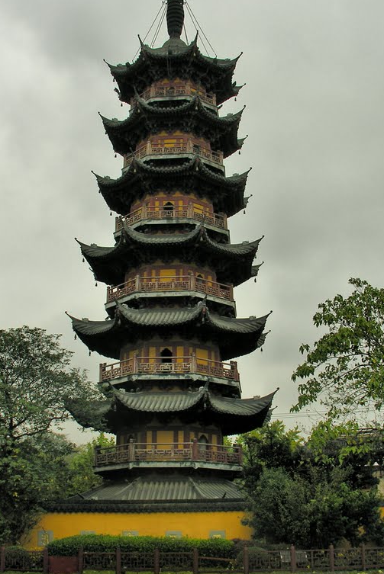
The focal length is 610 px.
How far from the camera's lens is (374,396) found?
2167cm

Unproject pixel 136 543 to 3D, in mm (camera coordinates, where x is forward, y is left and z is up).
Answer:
(21557, 1995, -9185)

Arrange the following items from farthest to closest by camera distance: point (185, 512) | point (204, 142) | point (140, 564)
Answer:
point (204, 142), point (185, 512), point (140, 564)

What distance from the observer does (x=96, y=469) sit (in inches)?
1179

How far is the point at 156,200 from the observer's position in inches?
1347

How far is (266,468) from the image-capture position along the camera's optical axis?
87.9 ft

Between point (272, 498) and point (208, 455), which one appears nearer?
point (272, 498)

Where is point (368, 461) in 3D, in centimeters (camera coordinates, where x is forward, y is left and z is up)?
(2697, -780, -774)

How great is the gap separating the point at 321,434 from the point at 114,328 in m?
12.3

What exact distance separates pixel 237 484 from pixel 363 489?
22.5 ft

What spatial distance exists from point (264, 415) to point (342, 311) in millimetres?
9913

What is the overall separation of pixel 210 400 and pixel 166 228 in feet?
33.4

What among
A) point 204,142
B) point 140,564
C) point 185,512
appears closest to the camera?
point 140,564

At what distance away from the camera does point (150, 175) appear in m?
33.3

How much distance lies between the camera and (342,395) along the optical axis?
22.7m

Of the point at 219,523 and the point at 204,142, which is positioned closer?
the point at 219,523

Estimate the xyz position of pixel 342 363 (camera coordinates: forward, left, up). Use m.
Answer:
(22.98, -5.64, -2.90)

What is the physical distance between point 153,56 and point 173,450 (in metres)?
22.6

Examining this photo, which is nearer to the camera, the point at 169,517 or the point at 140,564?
the point at 140,564

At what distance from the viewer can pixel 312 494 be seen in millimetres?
23623

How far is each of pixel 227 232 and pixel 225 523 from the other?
15.8 metres

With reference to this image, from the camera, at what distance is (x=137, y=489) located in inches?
1068

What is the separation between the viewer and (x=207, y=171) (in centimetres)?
3336
